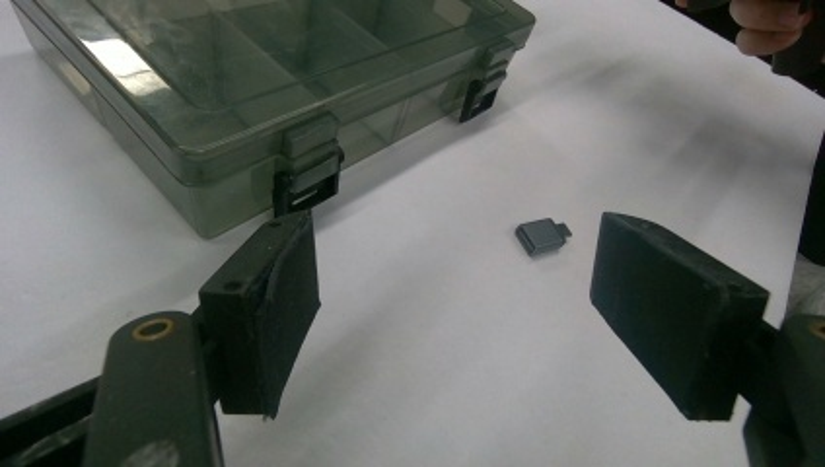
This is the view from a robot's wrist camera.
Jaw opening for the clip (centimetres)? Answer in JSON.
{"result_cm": 1.6}
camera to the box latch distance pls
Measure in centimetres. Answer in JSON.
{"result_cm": 14.6}
